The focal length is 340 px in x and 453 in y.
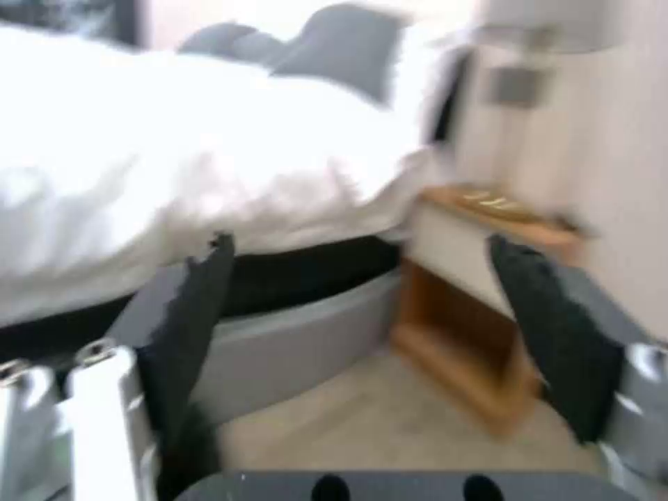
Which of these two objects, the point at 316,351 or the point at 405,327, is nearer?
the point at 316,351

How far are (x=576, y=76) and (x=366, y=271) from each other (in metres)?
0.747

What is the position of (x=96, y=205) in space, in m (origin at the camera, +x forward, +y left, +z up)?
(0.497, 0.351, 0.050)

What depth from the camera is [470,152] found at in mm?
1215

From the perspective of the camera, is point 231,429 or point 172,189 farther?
point 231,429

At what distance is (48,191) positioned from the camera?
0.459 m

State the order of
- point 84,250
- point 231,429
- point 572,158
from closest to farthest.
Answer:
point 84,250, point 231,429, point 572,158

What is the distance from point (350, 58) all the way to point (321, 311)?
1.994 ft

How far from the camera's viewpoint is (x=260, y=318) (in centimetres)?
81.4

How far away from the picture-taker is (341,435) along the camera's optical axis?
856 millimetres

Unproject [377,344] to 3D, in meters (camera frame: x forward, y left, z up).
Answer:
(1.144, -0.143, -0.235)

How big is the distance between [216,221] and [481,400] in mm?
778

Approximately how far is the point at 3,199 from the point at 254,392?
543 millimetres

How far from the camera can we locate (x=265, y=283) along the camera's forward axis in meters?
0.832

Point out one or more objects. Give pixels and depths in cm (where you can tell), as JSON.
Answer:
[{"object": "bed", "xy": [174, 175], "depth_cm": 58.5}, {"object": "nightstand", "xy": [480, 306]}]

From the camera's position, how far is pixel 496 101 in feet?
3.742

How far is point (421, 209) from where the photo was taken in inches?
39.59

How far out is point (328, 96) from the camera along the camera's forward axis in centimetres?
87.5
